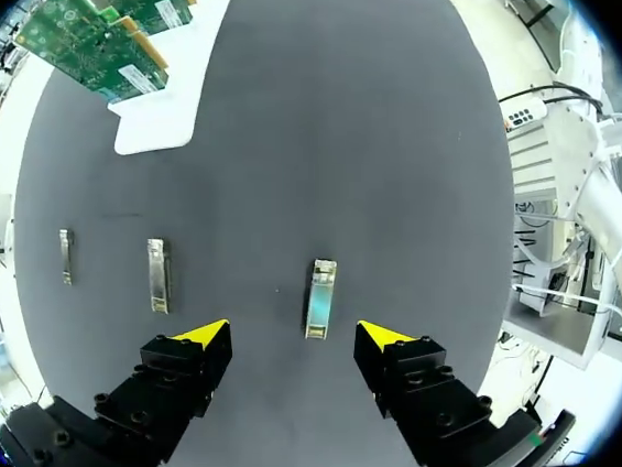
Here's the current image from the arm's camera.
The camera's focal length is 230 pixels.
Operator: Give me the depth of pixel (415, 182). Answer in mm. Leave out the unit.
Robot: 161
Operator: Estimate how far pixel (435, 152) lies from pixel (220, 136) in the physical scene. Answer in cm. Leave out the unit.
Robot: 16.8
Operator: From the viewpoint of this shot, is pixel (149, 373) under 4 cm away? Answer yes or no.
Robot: No.
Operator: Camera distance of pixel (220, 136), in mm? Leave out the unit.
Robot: 151
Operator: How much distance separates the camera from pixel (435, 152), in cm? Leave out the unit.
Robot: 16.2
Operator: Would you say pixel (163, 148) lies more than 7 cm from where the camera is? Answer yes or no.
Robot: Yes.
